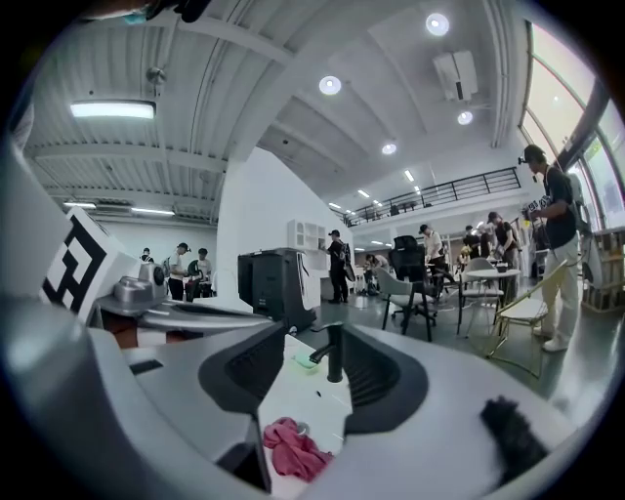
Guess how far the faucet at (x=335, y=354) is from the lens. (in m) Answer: 0.3 meters
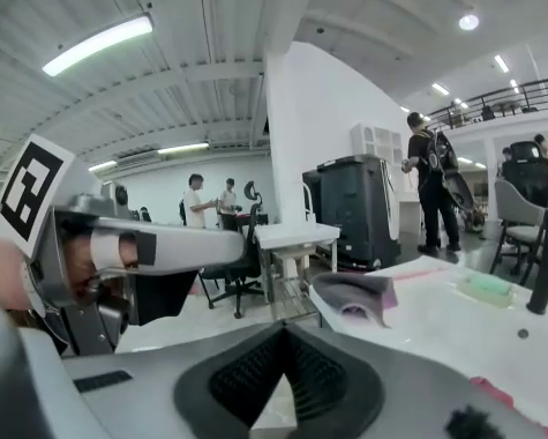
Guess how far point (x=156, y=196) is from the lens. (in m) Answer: 4.3 meters
